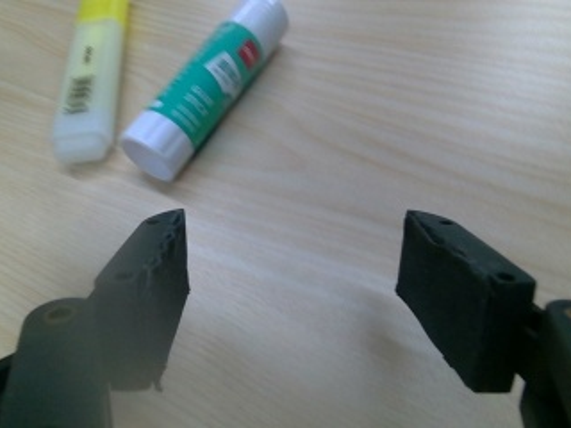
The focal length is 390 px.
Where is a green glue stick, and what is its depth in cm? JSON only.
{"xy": [166, 132], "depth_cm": 14.4}
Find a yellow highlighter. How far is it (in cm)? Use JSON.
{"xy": [86, 115], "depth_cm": 16.1}
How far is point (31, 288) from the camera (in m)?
0.142
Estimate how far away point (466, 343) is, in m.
0.073
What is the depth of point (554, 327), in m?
0.061
